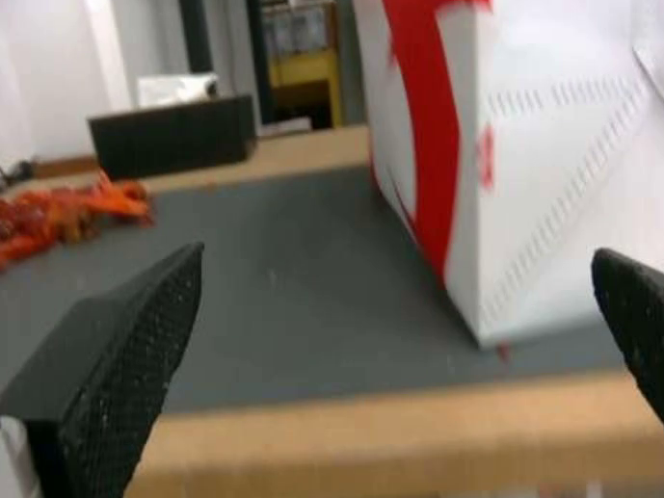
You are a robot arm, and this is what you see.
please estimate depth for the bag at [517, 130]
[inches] 8.7
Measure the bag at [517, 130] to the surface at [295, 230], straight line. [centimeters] 25.6
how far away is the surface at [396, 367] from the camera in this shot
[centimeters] 25.1
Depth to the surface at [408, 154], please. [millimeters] 305
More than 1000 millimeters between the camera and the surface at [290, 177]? no
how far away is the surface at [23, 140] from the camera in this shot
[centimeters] 88.4
